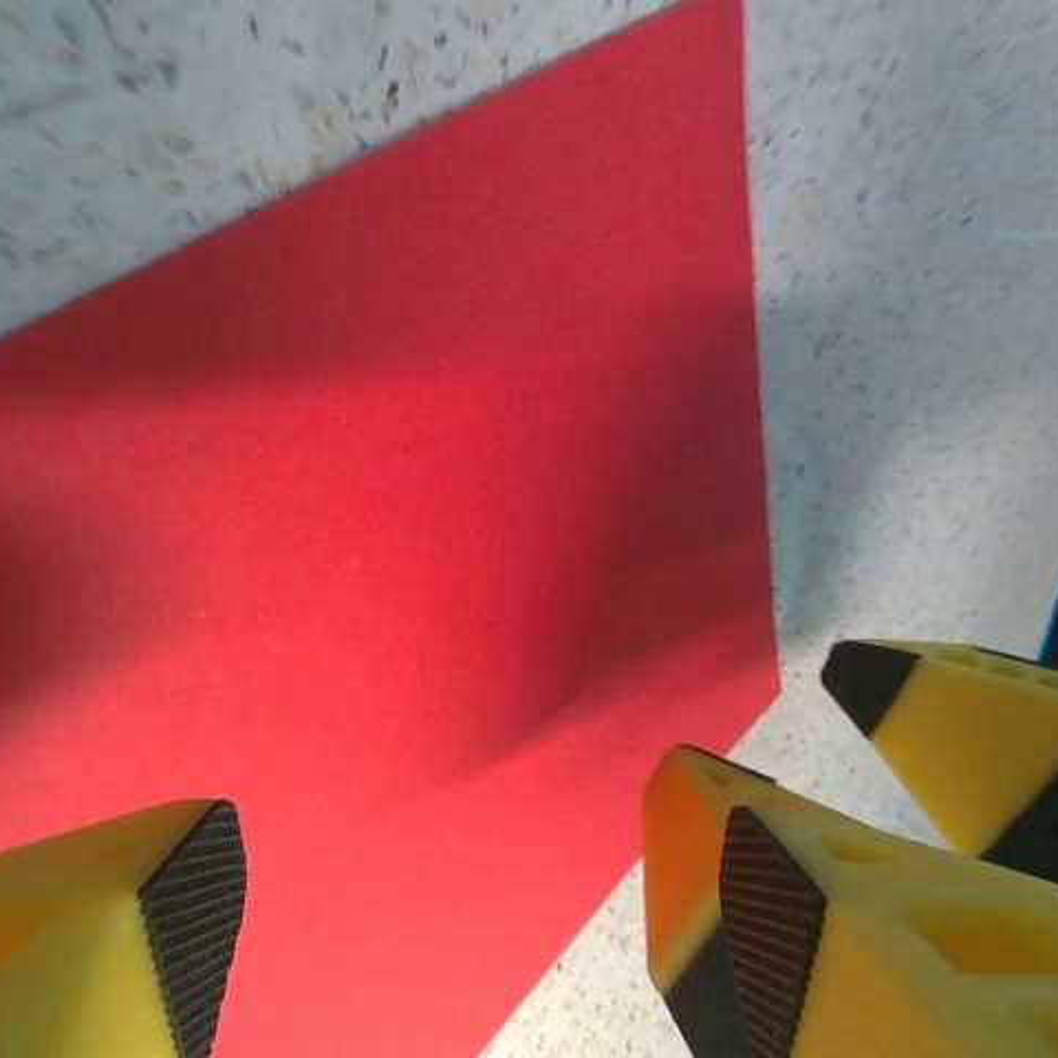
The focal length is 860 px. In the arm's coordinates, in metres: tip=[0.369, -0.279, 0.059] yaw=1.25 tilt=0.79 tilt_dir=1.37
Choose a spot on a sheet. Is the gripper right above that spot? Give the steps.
Sheet: pixel (336, 510)
Going straight down, the gripper lands at: (247, 673)
Error right in the image: about 0.017 m
Error up in the image: about 0.022 m
Image right, in the arm's axes = (cos(yaw), sin(yaw)) = (cos(1.25), sin(1.25)) = (0.315, 0.949)
Image up, in the arm's axes = (-sin(yaw), cos(yaw)) = (-0.949, 0.315)
Move = error right * image right + error up * image up = 0.017 * (0.315, 0.949) + 0.022 * (-0.949, 0.315) = (-0.016, 0.023) m
New position = tip + move = (0.369, -0.279) + (-0.016, 0.023) = (0.353, -0.256) m
Length of the move = sqrt((-0.016)^2 + 0.023^2) = 0.028 m
Lined up (within 0.02 m)? 0.028 >= 0.02, so no
